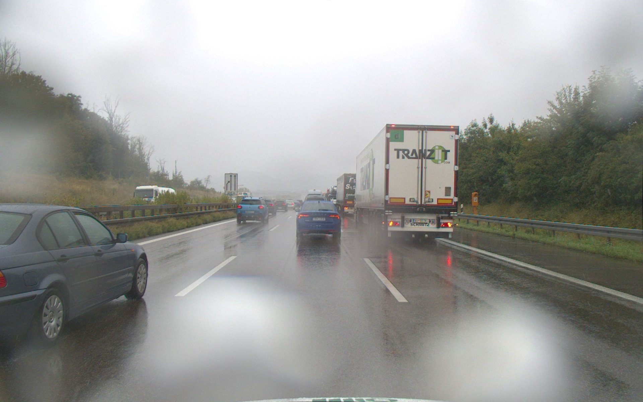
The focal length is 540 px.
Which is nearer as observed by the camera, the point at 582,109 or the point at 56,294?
the point at 56,294

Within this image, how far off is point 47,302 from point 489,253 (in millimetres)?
13203

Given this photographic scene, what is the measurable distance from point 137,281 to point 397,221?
12.1 metres

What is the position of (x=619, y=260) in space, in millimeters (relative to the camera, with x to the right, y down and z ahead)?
(8468, 1715, 15638)

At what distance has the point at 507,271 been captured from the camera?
18.5 meters

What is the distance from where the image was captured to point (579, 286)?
987 centimetres

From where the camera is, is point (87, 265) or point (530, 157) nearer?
point (87, 265)

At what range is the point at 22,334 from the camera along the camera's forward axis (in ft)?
16.0

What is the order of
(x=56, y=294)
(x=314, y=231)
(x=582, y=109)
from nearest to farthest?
(x=56, y=294) → (x=314, y=231) → (x=582, y=109)

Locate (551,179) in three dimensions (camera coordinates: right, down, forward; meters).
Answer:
(12.35, -0.95, 29.79)

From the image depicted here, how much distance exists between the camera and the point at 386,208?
18.9m

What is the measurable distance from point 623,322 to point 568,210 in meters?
23.0

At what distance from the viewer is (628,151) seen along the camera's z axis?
73.1 ft

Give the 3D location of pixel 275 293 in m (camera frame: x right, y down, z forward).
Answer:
(-0.83, 1.48, 8.79)

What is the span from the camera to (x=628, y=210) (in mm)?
22299

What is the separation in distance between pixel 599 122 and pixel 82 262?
82.1 ft

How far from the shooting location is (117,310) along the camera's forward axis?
730 centimetres

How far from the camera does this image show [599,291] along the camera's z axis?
933cm

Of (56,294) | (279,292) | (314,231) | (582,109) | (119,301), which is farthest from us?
(582,109)

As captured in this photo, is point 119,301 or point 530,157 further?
point 530,157

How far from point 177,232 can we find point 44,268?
18390mm

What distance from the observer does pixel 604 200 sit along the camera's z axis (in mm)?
24028

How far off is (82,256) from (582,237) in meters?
17.6
